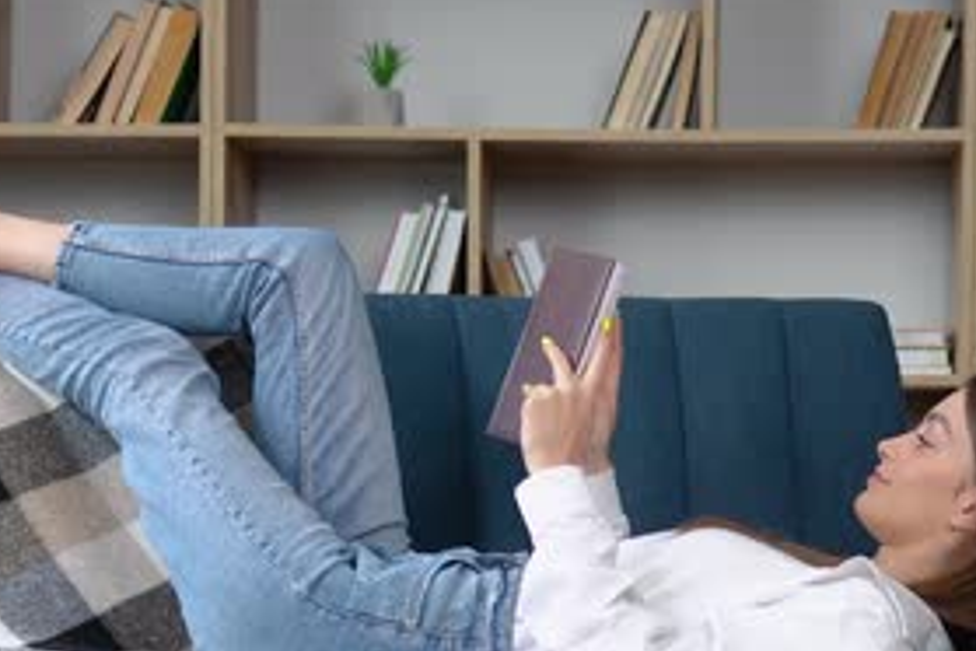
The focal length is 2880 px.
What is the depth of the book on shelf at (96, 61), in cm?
445.3
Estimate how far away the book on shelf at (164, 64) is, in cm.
444.5
